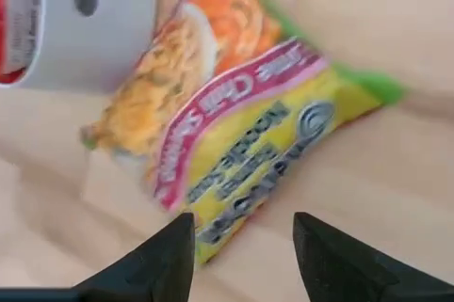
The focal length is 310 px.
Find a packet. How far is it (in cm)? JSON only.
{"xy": [235, 95], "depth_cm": 14.6}
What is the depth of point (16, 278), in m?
0.29
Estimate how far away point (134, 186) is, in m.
0.22
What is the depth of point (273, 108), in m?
0.14
